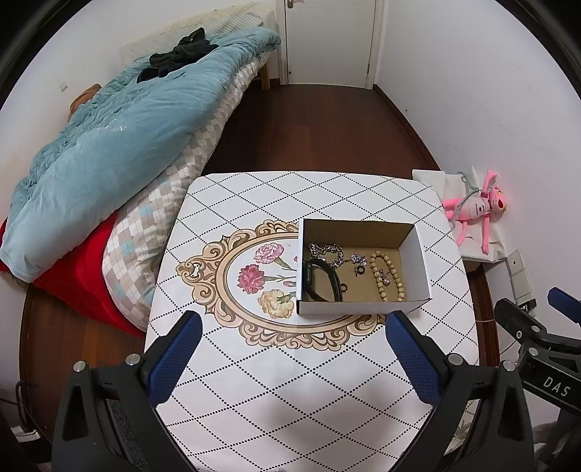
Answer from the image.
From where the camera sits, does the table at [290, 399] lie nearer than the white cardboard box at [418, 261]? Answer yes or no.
yes
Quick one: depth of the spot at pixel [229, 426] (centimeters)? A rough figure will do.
22cm
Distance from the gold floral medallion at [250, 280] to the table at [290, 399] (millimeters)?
187mm
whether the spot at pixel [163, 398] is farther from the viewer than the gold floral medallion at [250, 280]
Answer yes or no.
no
